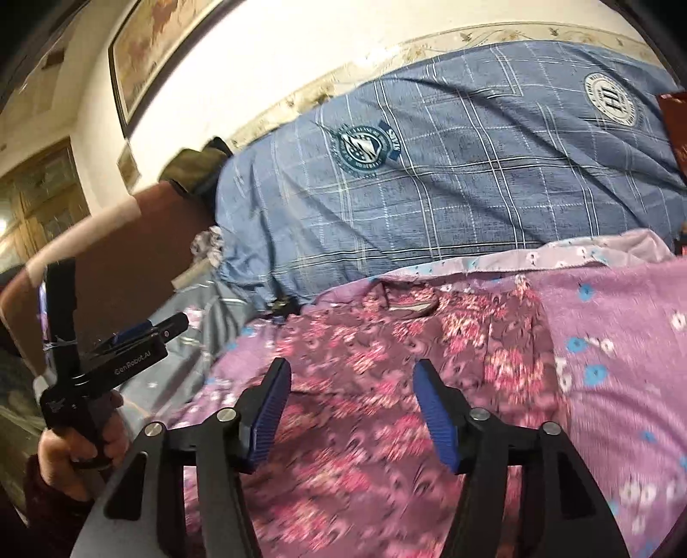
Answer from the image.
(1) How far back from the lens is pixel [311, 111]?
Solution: 51.4 cm.
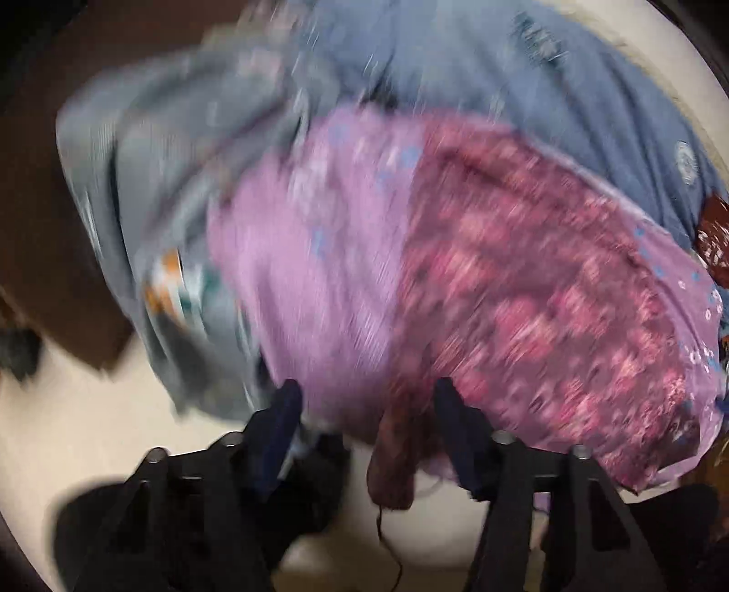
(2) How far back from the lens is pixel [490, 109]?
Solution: 38.9 cm.
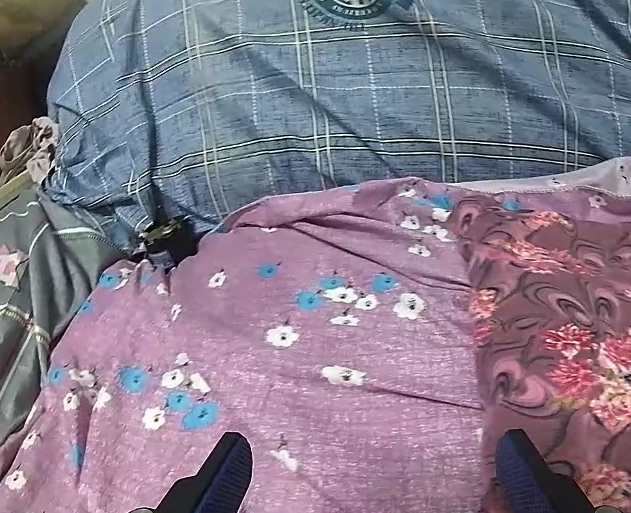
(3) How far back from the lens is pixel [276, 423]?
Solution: 21.9 cm.
